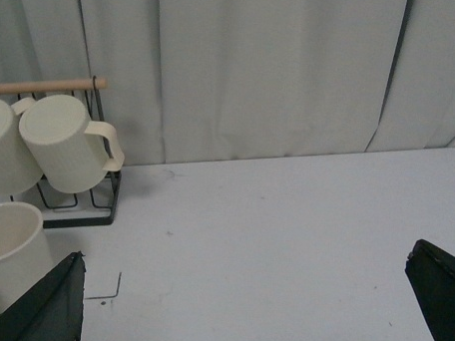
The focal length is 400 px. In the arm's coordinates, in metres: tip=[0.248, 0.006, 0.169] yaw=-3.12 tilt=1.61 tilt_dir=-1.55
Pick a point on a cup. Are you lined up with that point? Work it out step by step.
Cup: at (65, 141)
Where the gripper would land if it went straight down: below the picture
Offset right in the picture ≈ -0.153 m
Offset up in the picture ≈ 0.302 m
Picture right, in the arm's axes = (cos(yaw), sin(yaw)) = (cos(-3.12), sin(-3.12)) = (-1.000, -0.022)
Picture up, in the arm's axes = (-sin(yaw), cos(yaw)) = (0.022, -1.000)
Move = offset right × picture right + offset up × picture up = -0.153 × (-1.000, -0.022) + 0.302 × (0.022, -1.000) = (0.160, -0.299) m
New position = tip + move = (0.248, 0.006) + (0.160, -0.299) = (0.408, -0.293) m
Length of the move = √(0.160² + (-0.299)²) = 0.339 m
Lined up (within 0.02 m)? 0.339 ≥ 0.02, so no
